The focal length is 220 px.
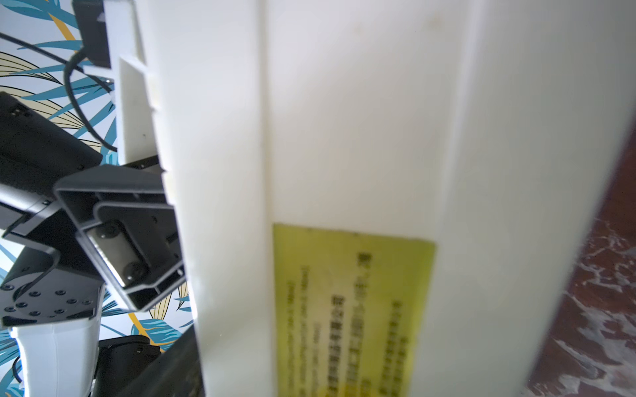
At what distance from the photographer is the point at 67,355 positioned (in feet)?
0.733

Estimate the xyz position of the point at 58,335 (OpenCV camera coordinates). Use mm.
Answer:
(-232, 120, 204)

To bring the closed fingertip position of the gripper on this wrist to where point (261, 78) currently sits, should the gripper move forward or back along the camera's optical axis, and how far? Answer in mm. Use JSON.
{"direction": "back", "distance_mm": 48}

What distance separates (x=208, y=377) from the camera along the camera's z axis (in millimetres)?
65

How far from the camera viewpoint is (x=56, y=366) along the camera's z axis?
0.747ft

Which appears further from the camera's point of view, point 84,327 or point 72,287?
point 84,327

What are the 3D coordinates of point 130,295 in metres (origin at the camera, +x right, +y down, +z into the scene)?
(-0.085, 0.044, 0.105)

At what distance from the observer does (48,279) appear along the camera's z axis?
0.542ft

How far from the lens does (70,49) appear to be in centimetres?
46.4

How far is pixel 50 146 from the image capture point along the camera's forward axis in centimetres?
14.4

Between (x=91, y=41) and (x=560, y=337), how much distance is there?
34.4 cm

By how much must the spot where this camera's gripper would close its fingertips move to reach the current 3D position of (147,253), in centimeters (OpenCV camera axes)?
(-7.8, -2.5, 0.9)

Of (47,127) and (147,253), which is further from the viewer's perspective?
(47,127)

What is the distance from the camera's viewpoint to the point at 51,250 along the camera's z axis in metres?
0.164

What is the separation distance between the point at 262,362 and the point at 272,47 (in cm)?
7.5

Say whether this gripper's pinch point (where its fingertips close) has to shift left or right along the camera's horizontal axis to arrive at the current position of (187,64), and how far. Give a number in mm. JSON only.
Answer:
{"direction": "left", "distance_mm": 28}

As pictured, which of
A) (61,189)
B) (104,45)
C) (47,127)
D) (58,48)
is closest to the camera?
(61,189)

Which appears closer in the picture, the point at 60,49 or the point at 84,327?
the point at 84,327

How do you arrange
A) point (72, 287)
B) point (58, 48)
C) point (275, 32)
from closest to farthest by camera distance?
point (275, 32) → point (72, 287) → point (58, 48)

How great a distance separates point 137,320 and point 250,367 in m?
0.863

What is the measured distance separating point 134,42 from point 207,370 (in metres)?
0.145

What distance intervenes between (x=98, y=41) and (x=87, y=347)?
275 mm

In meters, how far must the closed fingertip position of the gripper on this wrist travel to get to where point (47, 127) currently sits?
0.205

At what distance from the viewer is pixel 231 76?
0.048 meters

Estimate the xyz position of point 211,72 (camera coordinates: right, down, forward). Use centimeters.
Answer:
(-2.2, -2.5, 4.8)

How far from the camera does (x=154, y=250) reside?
10.7 centimetres

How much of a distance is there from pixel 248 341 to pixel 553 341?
0.744ft
